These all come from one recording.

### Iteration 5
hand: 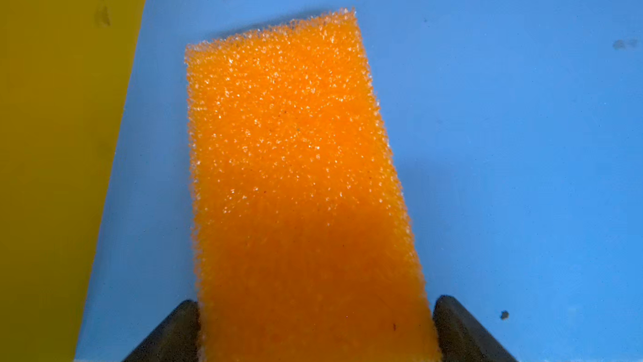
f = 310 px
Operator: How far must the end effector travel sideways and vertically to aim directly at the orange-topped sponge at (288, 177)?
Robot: Left 0.9 centimetres; up 3.3 centimetres.

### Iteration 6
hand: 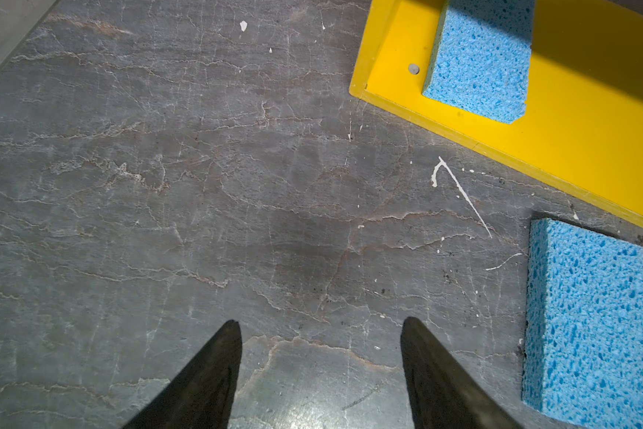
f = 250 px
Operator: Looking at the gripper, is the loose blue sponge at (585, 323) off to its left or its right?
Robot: Right.
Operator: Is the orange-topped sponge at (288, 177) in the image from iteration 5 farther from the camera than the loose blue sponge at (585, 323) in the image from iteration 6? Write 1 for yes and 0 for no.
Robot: 0
